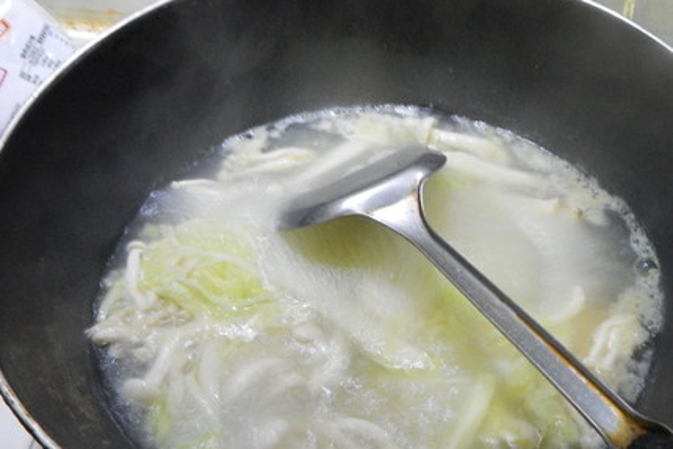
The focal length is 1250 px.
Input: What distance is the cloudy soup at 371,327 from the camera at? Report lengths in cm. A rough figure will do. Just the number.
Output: 50
